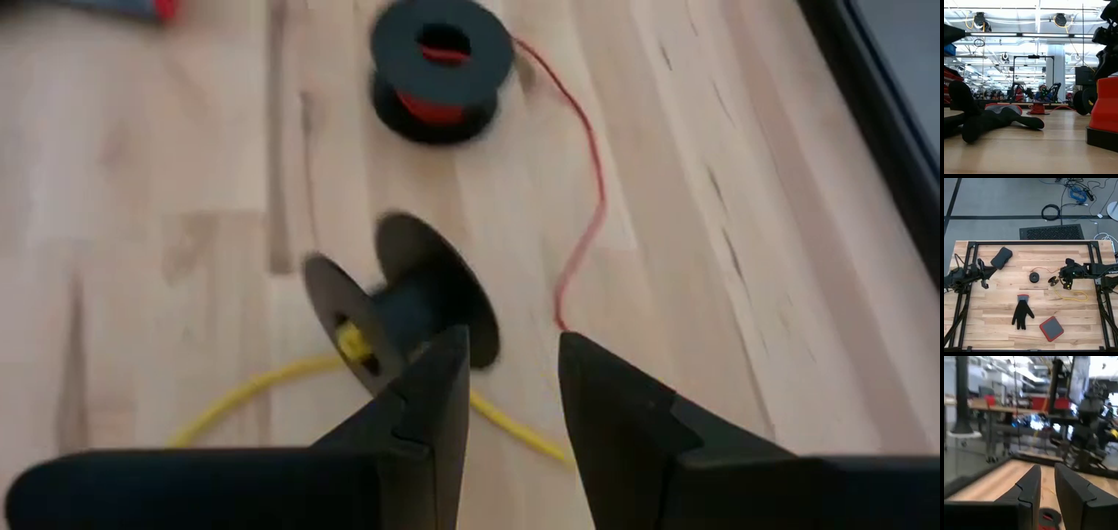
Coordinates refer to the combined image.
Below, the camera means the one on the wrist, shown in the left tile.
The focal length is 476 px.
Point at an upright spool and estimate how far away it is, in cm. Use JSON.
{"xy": [437, 66], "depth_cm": 21.0}
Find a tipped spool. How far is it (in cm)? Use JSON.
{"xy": [397, 308], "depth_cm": 14.7}
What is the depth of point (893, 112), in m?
0.291
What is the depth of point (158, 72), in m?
0.218
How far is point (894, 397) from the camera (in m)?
0.237
